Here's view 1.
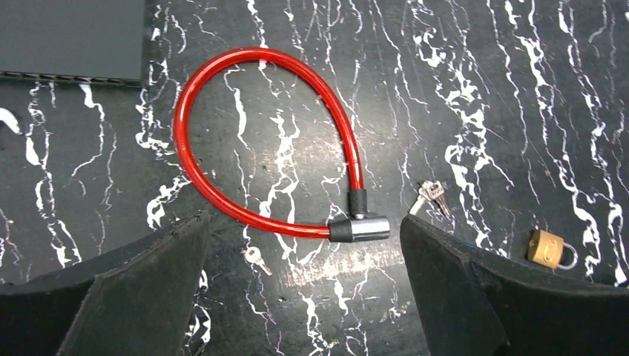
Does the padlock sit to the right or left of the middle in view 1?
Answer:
right
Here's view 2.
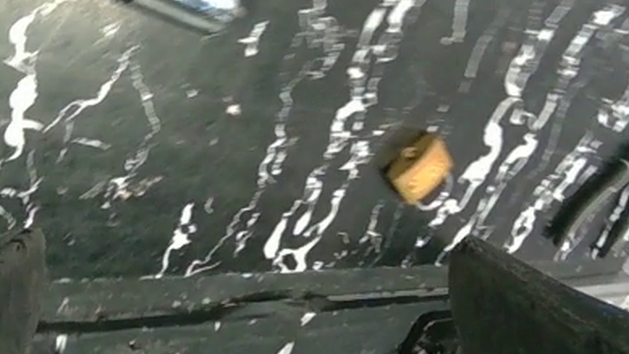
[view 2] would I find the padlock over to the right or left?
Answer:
right
